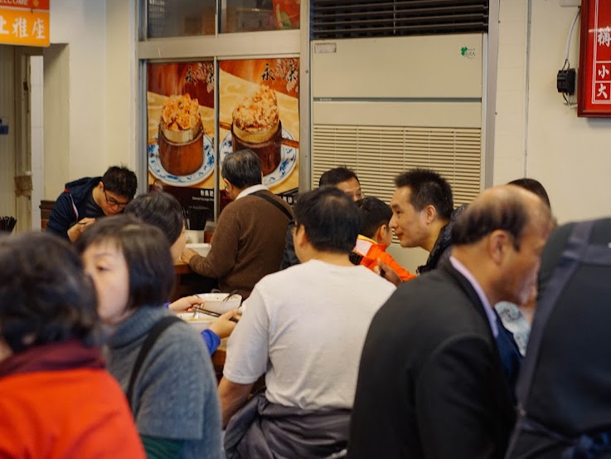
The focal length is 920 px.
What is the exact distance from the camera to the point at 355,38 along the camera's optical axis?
6.01m

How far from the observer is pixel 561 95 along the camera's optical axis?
520 cm

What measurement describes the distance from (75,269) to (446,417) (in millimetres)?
866

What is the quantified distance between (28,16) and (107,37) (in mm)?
751

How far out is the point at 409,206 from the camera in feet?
13.5

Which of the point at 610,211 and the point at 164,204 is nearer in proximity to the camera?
the point at 164,204

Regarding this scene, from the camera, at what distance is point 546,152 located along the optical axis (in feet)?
17.2

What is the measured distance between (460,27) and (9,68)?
4954 mm

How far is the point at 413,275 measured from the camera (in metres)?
4.61

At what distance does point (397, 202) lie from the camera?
4172 mm

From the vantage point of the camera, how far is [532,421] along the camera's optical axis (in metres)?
2.02

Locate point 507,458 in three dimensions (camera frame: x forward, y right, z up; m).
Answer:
(2.02, 0.45, -0.50)

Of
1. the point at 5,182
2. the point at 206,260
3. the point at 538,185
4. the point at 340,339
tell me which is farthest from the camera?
the point at 5,182

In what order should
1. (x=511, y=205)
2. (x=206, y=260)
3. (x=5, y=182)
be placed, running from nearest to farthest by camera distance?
1. (x=511, y=205)
2. (x=206, y=260)
3. (x=5, y=182)

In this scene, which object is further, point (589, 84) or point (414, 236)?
point (589, 84)

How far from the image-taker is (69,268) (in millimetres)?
1545

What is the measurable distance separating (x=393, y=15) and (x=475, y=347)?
4.21 metres

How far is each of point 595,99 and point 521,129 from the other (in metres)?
0.47

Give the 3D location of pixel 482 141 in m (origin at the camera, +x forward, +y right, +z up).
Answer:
(5.51, 1.06, 0.53)

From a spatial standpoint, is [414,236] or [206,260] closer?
[414,236]

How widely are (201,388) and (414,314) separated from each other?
1.67 feet

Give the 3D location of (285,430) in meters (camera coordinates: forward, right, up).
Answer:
(3.00, -0.06, -0.65)

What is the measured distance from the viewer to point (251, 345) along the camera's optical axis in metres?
2.99
